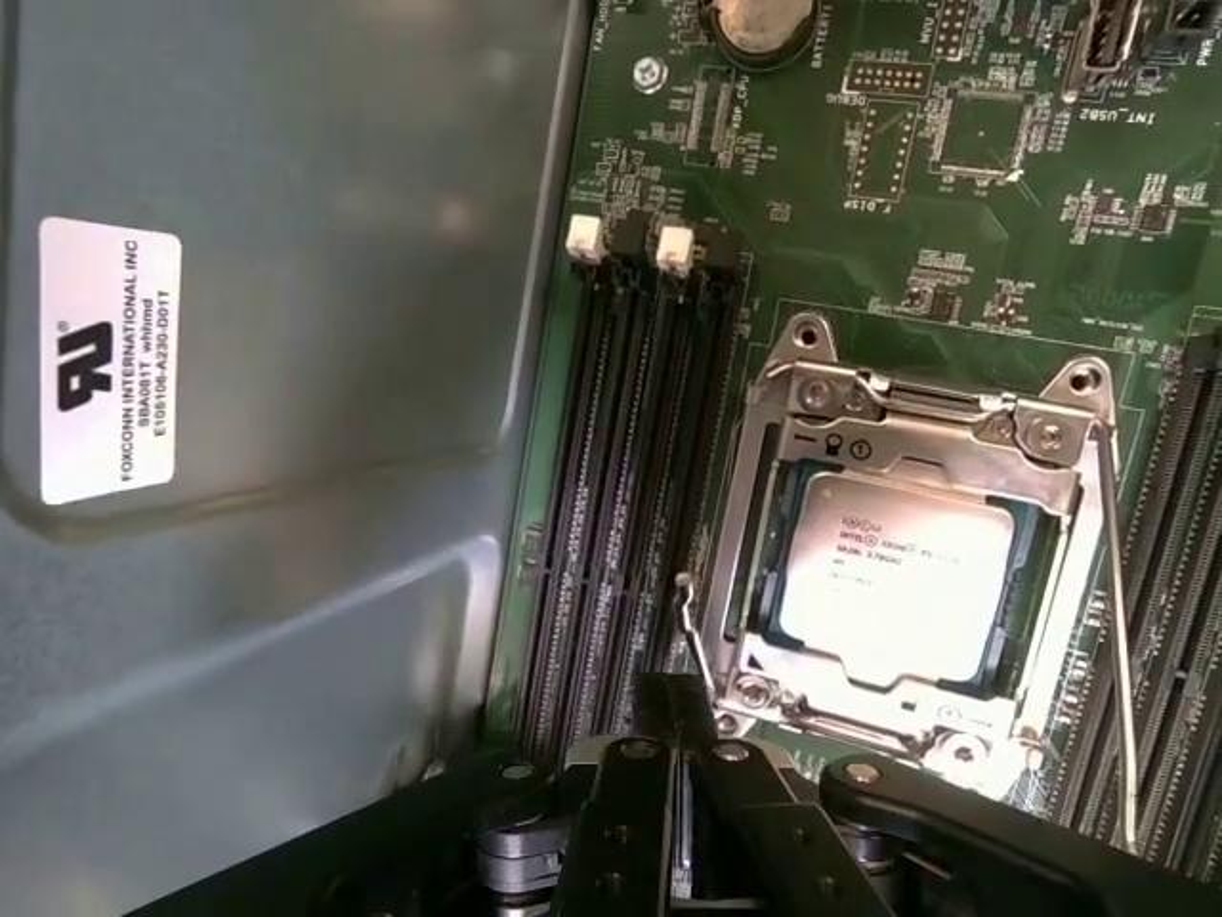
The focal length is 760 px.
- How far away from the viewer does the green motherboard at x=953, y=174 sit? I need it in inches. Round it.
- 6 inches
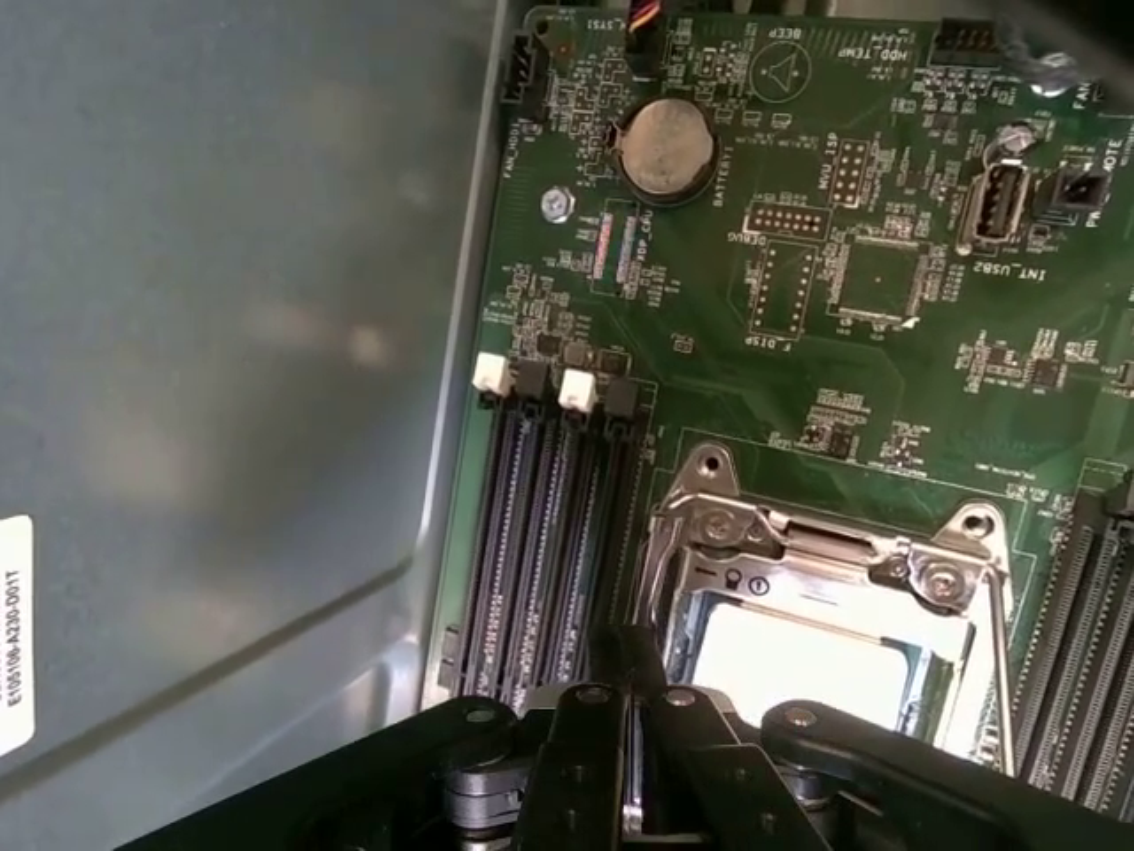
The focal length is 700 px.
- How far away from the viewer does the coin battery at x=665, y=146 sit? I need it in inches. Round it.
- 6 inches
